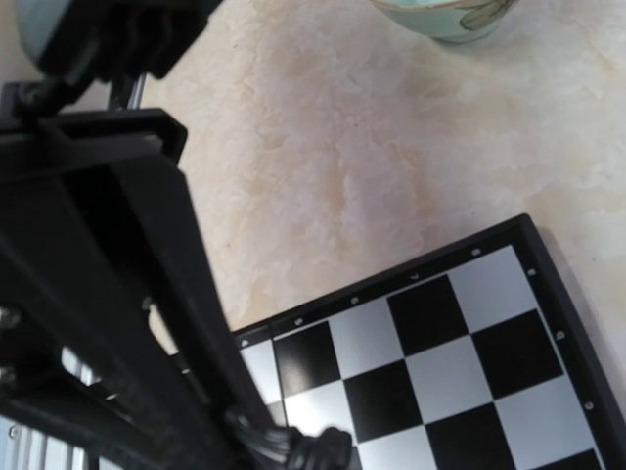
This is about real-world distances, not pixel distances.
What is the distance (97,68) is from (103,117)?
50mm

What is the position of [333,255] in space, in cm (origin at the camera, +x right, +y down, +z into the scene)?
(1.4, 1.1, 28.3)

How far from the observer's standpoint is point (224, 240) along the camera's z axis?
324mm

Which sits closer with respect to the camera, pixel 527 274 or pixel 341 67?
pixel 527 274

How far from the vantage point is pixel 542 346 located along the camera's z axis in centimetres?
19.8

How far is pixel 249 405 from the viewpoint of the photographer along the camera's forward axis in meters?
0.107

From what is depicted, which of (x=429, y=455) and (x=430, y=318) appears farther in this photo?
(x=430, y=318)

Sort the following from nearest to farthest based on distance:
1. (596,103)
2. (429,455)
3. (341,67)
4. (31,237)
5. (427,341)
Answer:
(31,237) → (429,455) → (427,341) → (596,103) → (341,67)

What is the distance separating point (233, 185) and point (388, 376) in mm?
180

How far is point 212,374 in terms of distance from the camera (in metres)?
0.110

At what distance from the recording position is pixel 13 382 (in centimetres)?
11.0

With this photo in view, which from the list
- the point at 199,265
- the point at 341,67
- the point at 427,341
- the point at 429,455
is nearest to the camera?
the point at 199,265

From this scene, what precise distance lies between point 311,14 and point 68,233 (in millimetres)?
352

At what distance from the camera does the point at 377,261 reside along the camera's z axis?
0.882 feet

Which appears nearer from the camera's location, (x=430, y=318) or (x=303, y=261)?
(x=430, y=318)

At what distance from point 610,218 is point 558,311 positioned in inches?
2.41

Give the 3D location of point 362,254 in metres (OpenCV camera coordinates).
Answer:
(0.030, 0.010, 0.275)

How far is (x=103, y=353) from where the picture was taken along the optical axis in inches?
3.57

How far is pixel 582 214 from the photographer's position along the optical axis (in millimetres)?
229

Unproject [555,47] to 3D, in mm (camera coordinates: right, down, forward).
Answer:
(152, -115, 277)

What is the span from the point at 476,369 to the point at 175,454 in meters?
0.150

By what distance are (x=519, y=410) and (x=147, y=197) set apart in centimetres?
16.7

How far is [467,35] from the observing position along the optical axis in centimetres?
28.8
